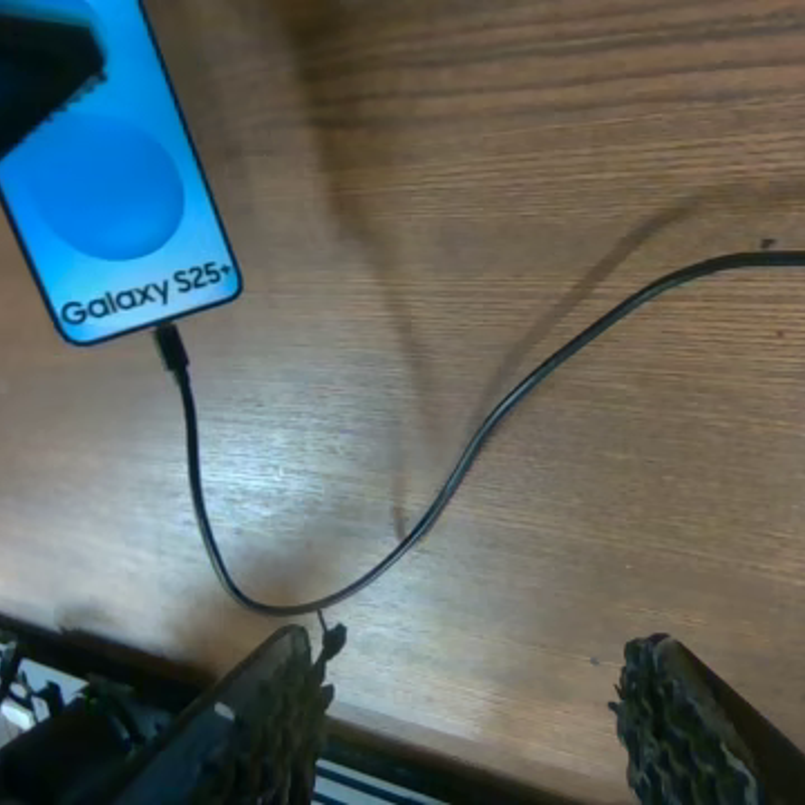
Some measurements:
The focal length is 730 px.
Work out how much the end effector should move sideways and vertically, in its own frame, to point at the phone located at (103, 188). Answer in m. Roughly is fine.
Move 0.15 m to the left and 0.03 m up.
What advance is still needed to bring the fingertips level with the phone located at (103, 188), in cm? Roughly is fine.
22 cm forward.
